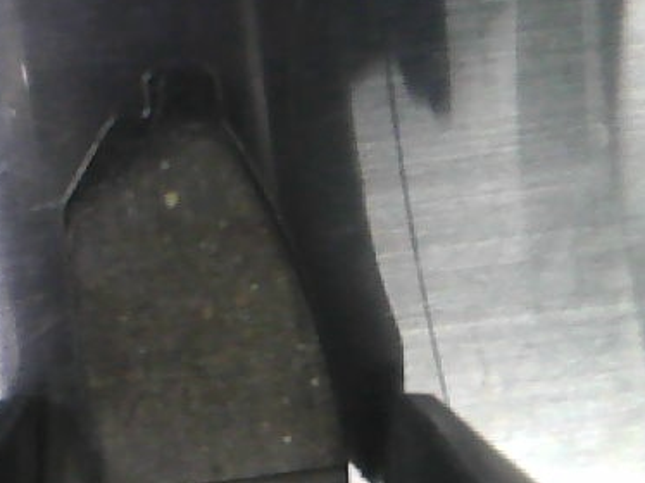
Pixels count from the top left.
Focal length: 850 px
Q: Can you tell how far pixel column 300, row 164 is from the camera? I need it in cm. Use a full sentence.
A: From the viewpoint of this photo, pixel column 300, row 164 is 13.7 cm away.
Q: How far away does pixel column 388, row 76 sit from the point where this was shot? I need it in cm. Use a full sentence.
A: In camera coordinates, pixel column 388, row 76 has a depth of 13.6 cm.
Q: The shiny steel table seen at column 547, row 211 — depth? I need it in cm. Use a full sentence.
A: The shiny steel table seen at column 547, row 211 lies at roughly 14.5 cm from the camera.
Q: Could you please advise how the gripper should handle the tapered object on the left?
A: Close the jaws gently on its opposite sides and check that the grip is steady before lifting.
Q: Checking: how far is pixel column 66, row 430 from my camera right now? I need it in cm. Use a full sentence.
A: From where the picture was taken, pixel column 66, row 430 is about 13.3 cm away.
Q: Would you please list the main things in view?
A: A speckled tapered object, dark gripper jaws and a shiny metallic surface.
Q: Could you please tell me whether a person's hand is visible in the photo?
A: No, there isn't one.
